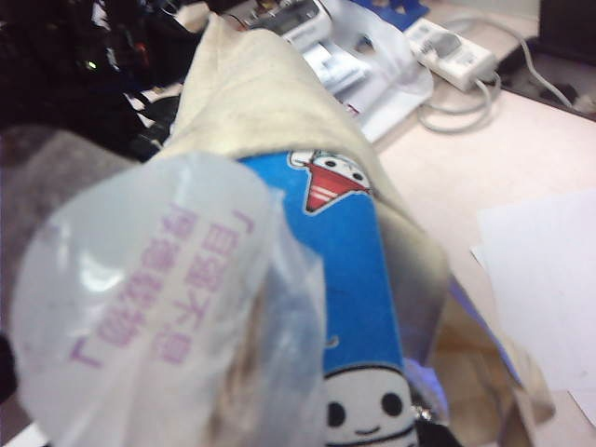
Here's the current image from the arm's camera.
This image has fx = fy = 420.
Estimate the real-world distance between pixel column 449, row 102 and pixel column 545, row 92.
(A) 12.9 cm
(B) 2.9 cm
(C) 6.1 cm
A
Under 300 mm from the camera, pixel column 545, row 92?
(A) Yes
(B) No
B
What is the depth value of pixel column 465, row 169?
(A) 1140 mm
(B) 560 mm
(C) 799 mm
B
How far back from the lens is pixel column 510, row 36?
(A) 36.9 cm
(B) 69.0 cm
B
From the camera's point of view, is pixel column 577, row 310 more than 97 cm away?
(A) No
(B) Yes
A
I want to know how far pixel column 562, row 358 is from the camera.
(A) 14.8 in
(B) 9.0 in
A
